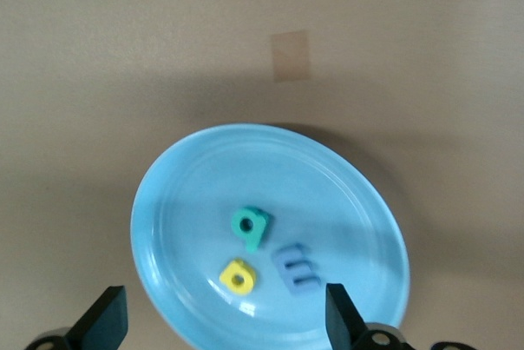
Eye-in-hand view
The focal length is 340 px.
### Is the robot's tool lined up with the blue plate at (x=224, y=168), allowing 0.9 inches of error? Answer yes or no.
No.

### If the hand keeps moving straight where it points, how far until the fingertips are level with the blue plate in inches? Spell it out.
Three inches.

